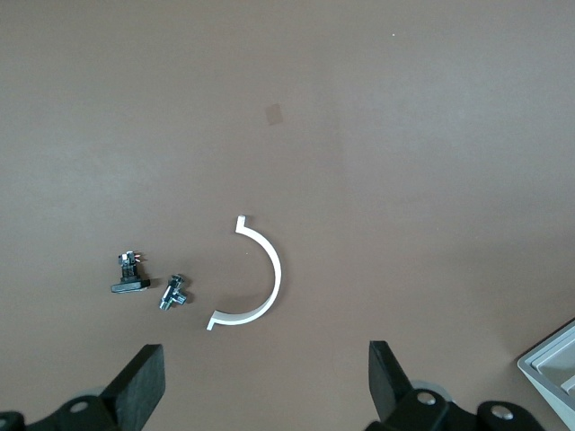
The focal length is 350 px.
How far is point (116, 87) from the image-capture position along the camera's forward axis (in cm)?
54.5

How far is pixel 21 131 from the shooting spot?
0.560m

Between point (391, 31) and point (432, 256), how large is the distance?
0.350m

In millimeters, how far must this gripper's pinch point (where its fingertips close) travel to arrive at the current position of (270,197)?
402

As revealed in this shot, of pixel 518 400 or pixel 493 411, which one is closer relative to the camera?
pixel 493 411

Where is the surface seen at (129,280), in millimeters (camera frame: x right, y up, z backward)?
(-260, -99, -561)

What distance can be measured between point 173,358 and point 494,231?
56.7 cm

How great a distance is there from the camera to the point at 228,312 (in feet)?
1.897

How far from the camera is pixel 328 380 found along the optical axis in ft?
1.916

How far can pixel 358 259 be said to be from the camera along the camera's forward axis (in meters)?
0.559

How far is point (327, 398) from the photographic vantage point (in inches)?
23.14

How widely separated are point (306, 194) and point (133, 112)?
0.304 meters

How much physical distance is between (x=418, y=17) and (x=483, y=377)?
0.581 m

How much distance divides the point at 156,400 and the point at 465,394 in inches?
23.59

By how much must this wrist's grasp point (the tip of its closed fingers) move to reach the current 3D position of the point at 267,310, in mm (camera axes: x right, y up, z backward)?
(-28, -88, -410)

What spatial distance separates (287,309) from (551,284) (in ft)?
1.391

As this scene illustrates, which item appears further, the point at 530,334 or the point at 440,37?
the point at 530,334

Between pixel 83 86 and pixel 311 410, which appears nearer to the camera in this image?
pixel 83 86

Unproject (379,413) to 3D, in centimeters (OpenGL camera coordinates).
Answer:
(3.3, -7.2, -12.9)

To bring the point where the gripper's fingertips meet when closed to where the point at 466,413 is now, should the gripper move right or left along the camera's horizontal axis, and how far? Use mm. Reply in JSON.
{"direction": "right", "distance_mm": 64}

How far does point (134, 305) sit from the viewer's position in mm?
584

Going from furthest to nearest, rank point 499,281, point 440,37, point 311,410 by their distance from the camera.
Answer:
point 311,410, point 499,281, point 440,37

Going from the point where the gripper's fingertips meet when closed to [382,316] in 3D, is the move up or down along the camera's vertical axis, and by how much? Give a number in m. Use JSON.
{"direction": "down", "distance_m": 0.096}

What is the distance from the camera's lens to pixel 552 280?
0.549 meters

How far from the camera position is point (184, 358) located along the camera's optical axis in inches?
23.28

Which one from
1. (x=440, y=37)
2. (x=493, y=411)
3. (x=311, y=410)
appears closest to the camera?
(x=493, y=411)

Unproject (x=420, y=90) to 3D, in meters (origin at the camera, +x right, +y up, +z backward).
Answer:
(0.197, 0.196, -0.526)
